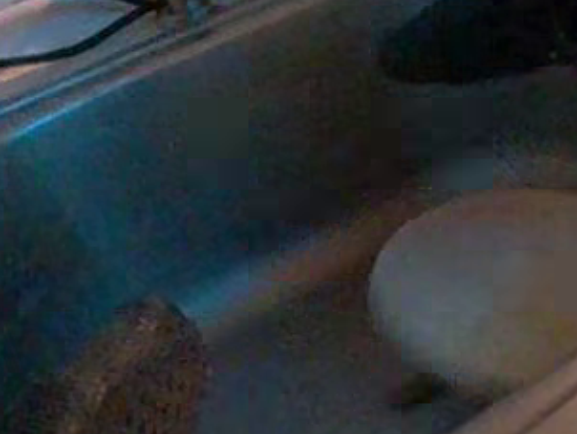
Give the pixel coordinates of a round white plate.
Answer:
(524, 282)

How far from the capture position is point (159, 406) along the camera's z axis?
89 mm

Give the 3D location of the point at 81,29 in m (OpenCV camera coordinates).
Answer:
(-0.128, -0.116, 0.514)

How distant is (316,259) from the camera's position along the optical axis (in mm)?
512

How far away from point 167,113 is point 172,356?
14.90 inches

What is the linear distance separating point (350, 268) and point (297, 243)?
4.1 centimetres

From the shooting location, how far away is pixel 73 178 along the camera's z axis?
44.2 cm

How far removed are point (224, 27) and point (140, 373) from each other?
40.6 cm

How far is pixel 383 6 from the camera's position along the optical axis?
1.628ft

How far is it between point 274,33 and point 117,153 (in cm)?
11.6

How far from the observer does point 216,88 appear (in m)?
0.47

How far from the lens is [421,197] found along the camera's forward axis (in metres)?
0.54

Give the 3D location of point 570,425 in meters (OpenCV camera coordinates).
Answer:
(0.061, 0.045, 0.159)

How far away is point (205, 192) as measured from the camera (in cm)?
48.2

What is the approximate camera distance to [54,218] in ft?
1.44
